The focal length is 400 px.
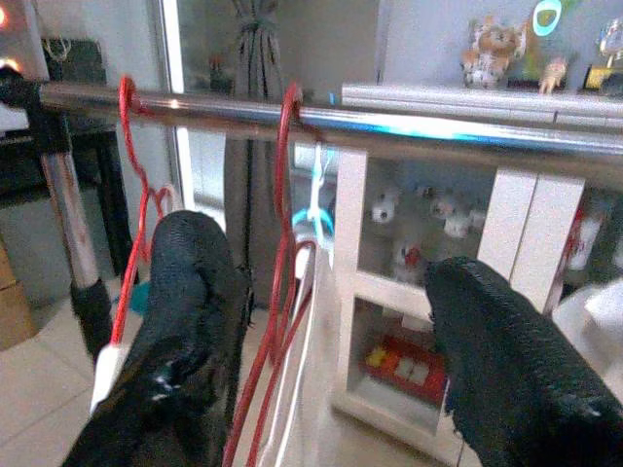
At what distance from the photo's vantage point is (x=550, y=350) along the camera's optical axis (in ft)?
0.211

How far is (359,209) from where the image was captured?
847mm

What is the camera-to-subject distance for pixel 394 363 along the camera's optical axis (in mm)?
1125

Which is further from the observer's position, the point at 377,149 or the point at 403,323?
the point at 403,323

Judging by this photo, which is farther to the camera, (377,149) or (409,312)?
(409,312)

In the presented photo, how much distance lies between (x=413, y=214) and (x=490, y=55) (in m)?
0.392

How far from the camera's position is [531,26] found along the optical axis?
826 mm

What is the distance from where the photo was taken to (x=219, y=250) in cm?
8.3

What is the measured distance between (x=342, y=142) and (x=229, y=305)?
13.4cm

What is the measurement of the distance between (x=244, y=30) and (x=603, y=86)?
0.918m

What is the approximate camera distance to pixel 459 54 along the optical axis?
93.3 centimetres

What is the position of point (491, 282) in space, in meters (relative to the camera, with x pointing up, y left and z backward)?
(-0.011, -0.037, -0.082)

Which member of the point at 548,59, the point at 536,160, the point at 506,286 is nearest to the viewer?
the point at 506,286

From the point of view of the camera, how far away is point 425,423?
3.316ft

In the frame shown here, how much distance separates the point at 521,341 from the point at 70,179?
0.372 metres

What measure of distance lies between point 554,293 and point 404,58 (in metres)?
0.659

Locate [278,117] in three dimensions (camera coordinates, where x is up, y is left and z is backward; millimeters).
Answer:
(57, 17, -199)

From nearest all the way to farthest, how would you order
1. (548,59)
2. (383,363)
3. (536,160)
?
(536,160)
(548,59)
(383,363)

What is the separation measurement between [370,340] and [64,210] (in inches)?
35.90

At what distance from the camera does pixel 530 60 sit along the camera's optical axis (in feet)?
2.790

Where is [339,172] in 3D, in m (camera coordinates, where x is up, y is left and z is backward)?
(0.120, -0.058, -0.833)

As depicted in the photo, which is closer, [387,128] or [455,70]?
[387,128]

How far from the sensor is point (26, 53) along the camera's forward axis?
323 millimetres
